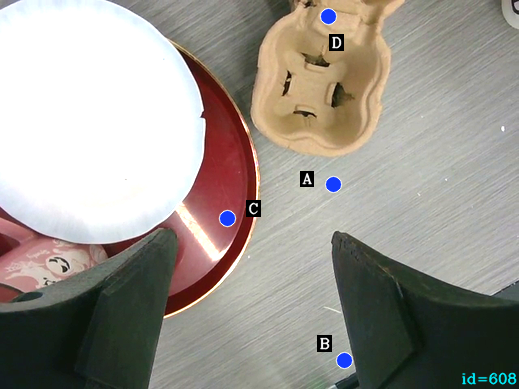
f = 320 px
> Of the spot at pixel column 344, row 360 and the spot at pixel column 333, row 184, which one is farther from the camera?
the spot at pixel column 344, row 360
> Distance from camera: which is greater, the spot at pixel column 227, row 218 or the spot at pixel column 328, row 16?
the spot at pixel column 227, row 218
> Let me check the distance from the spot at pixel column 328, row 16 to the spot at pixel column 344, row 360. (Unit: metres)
0.390 m
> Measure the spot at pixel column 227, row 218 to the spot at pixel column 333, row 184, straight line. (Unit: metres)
0.121 m
